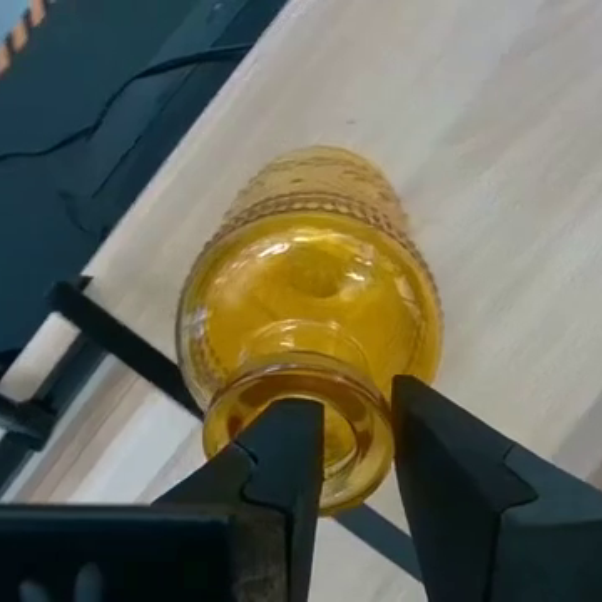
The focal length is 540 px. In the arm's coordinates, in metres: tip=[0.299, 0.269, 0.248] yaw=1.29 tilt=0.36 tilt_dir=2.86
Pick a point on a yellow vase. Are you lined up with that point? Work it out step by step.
Yellow vase: pixel (308, 315)
Spot straight below the gripper: (364, 399)
Error right in the picture ~ -0.011 m
Error up in the picture ~ 0.018 m
Picture right, in the arm's axes = (cos(yaw), sin(yaw)) = (cos(1.29), sin(1.29)) = (0.277, 0.961)
Picture up, in the arm's axes = (-sin(yaw), cos(yaw)) = (-0.961, 0.277)
Move = error right * picture right + error up * picture up = -0.011 * (0.277, 0.961) + 0.018 * (-0.961, 0.277) = (-0.020, -0.006) m
Target = tip + move = (0.299, 0.269) + (-0.020, -0.006) = (0.279, 0.263) m
Length of the move = sqrt((-0.020)**2 + (-0.006)**2) = 0.021 m
Lined up (within 0.02 m)? 0.021 >= 0.02, so no
